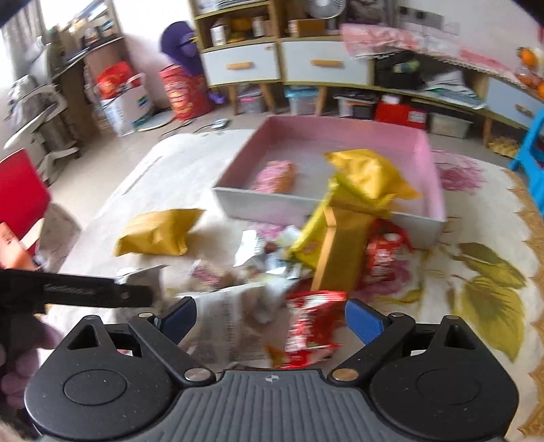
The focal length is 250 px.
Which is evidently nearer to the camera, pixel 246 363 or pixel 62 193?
pixel 246 363

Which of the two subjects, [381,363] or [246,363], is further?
[246,363]

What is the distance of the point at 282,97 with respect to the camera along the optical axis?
1.146m

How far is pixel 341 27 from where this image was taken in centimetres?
74.5

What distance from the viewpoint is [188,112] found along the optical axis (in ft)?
4.207

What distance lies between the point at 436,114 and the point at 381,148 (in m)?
0.867

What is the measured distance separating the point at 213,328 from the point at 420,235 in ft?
0.711

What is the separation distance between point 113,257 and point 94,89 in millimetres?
1698

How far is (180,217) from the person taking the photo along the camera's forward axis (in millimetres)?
276

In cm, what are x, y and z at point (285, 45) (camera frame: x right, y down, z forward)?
(5.2, -82.0, 82.9)

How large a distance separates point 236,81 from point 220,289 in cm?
114.2

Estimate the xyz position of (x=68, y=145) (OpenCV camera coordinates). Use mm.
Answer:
(-1751, -810, 1512)

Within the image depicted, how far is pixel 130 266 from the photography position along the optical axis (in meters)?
0.287

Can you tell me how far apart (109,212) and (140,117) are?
1.430m

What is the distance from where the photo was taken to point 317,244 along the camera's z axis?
0.715 feet

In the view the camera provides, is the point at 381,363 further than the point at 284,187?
No

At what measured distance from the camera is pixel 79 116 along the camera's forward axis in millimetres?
1517

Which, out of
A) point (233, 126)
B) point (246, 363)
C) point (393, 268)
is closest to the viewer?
point (246, 363)

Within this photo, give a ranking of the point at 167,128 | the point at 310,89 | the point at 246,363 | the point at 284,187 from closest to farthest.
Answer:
the point at 246,363
the point at 284,187
the point at 310,89
the point at 167,128

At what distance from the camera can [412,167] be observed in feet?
1.057

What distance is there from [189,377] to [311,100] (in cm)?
124.9

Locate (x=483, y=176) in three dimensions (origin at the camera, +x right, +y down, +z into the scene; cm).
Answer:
(34.6, -10.5, 29.9)

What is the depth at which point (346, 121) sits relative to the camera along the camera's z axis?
354 millimetres
